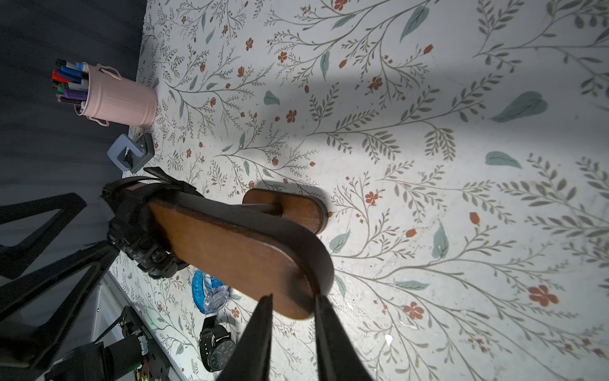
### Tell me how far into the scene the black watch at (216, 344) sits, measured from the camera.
307 mm.

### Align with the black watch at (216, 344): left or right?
Left.

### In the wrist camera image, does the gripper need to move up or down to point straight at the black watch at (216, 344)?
Down.

